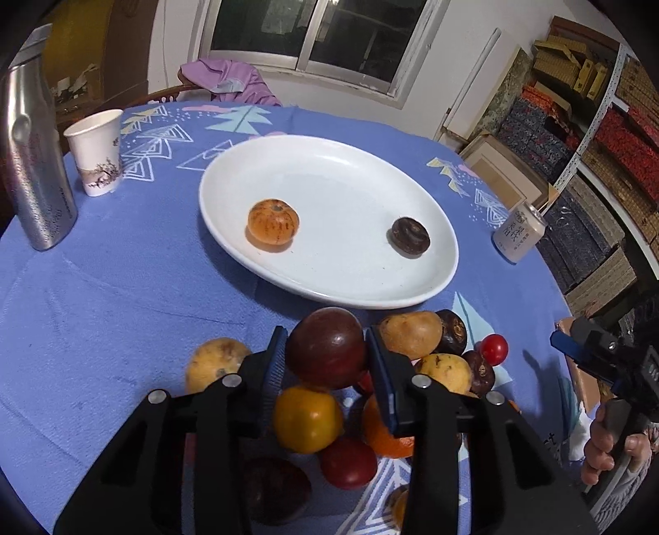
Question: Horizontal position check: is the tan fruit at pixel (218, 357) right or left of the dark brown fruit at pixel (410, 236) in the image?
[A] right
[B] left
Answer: B

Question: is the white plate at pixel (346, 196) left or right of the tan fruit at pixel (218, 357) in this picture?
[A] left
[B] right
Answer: B

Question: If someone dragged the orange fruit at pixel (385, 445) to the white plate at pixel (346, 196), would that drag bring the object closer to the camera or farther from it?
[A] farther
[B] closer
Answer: A

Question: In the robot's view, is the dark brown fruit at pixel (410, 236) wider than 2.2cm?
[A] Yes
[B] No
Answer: A

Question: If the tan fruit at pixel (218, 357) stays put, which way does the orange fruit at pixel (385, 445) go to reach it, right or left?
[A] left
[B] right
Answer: A

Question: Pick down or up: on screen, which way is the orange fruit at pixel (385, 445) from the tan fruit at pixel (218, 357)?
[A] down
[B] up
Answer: A

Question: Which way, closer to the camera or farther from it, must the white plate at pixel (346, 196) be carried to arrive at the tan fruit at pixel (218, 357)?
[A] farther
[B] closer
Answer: B

